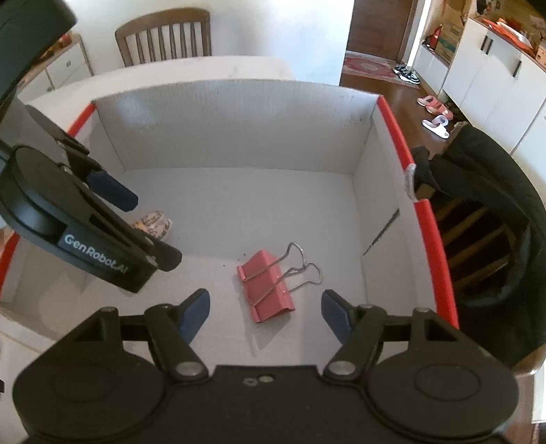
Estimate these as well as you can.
What's the extra depth of the point at x=460, y=89 beyond the point at x=265, y=159? Use cm. Answer: 123.3
dist the pink binder clip at pixel x=267, y=286 to the point at x=242, y=320? Use cm. Answer: 3.6
The point at x=117, y=297 vs the point at x=212, y=19: is the first one nearer the camera? Reply YES or NO. Answer: YES
Camera-to-pink binder clip at pixel x=267, y=286 range? Use cm. Answer: 18.9
What's the distance between the point at x=117, y=297 and the point at x=235, y=107? Use cm. Answer: 20.1
How far back from the lens is the point at x=235, y=107? Use cm. Answer: 21.3
